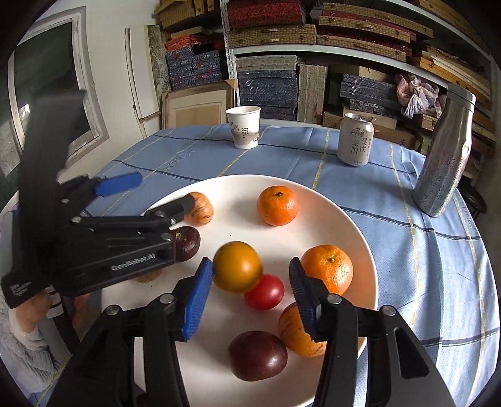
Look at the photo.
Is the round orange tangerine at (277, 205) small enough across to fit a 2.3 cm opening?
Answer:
No.
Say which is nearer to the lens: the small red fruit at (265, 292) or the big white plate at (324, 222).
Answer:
The small red fruit.
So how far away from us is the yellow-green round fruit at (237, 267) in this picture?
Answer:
~11.9 cm.
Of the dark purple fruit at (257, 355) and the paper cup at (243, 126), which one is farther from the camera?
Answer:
The paper cup.
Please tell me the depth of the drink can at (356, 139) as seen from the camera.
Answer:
~28.0 cm.
